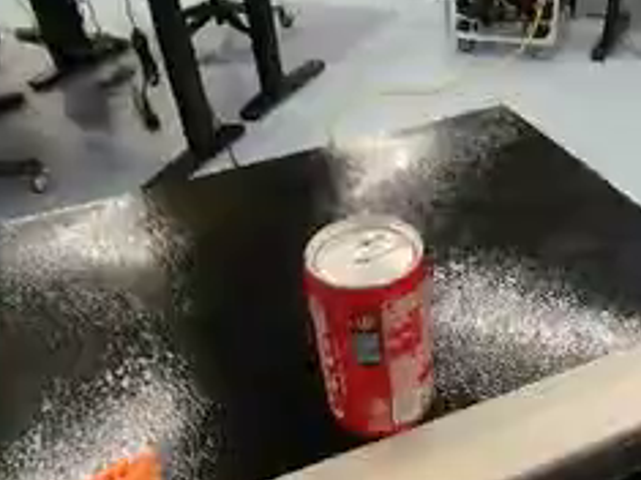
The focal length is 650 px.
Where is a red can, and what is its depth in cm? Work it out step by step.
Pixel: (369, 375)
Edge pixels: (368, 214), (368, 437)
Size in the image = 437 - 214 = 223 px
Real size ≈ 11.6 cm
Depth = focal length × real size / size in the image = 650 × 11.6 / 223 = 33.8 cm
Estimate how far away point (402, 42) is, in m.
3.11
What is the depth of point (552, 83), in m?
2.69
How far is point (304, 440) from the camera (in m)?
0.36
